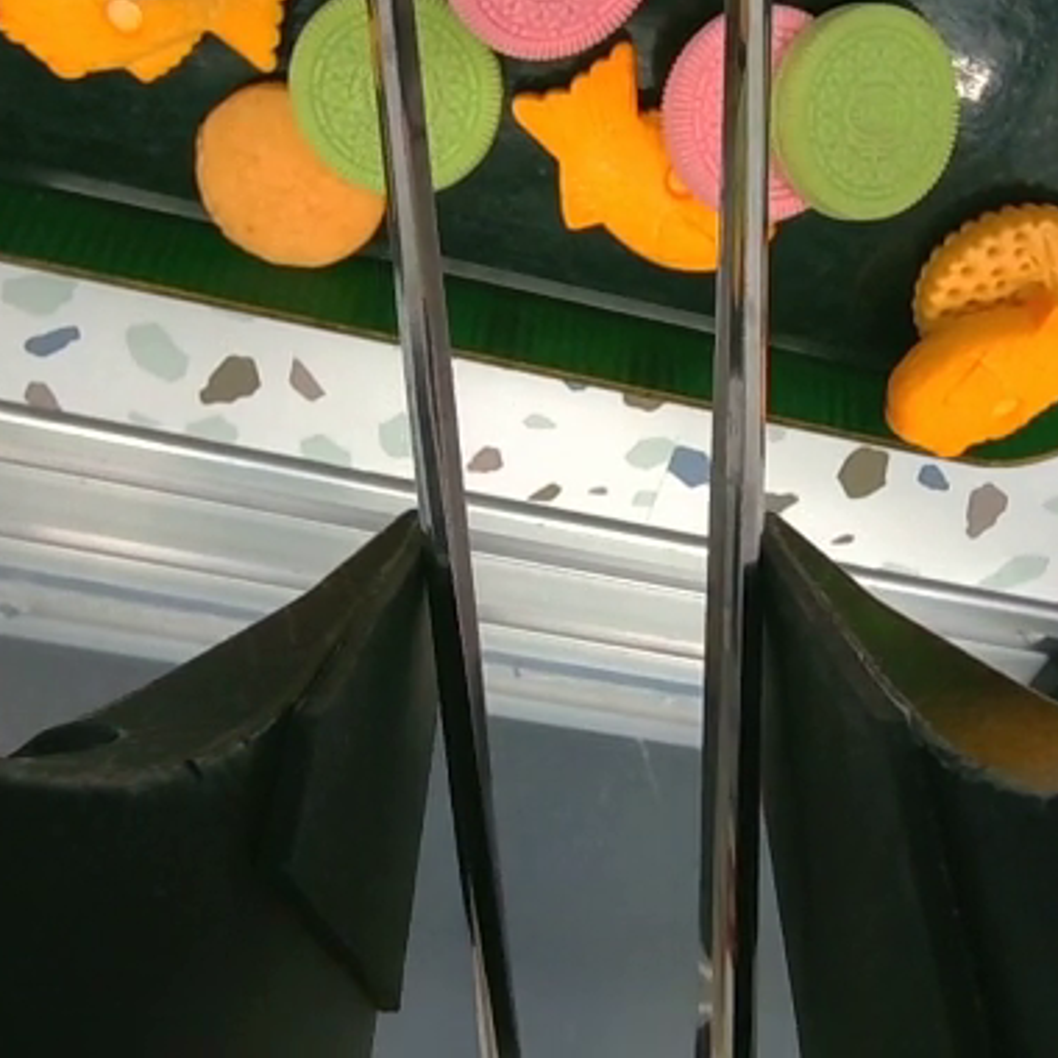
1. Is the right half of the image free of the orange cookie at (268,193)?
yes
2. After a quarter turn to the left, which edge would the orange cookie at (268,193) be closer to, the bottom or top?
bottom
